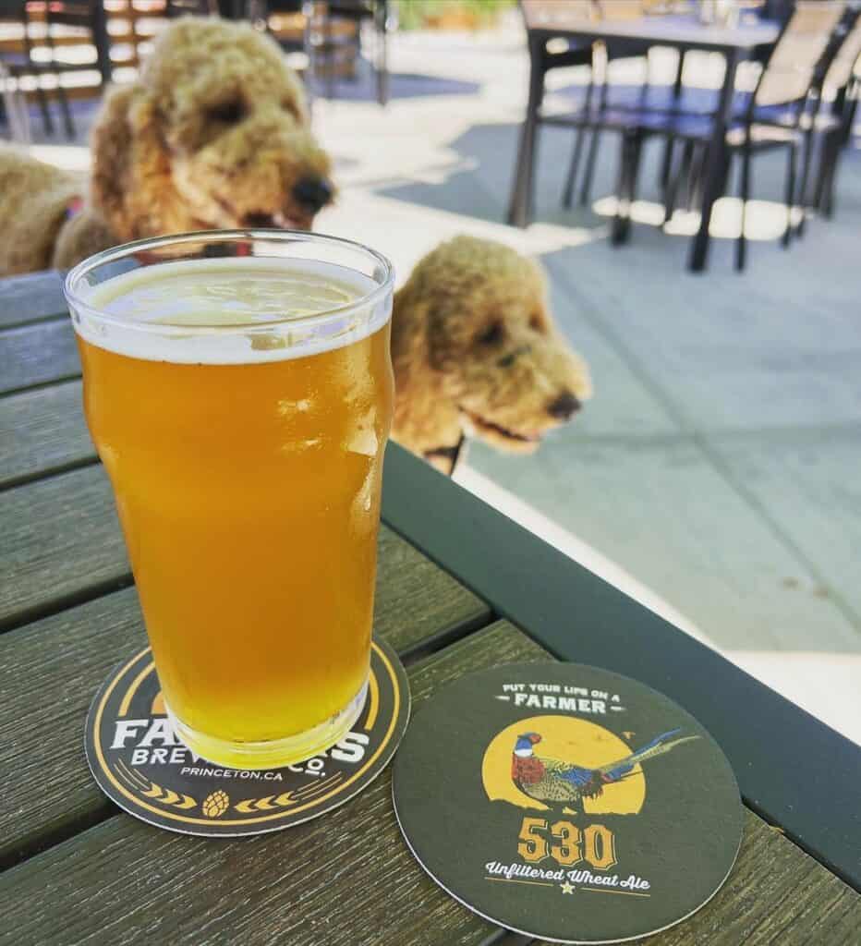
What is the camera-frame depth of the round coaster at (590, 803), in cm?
48.8
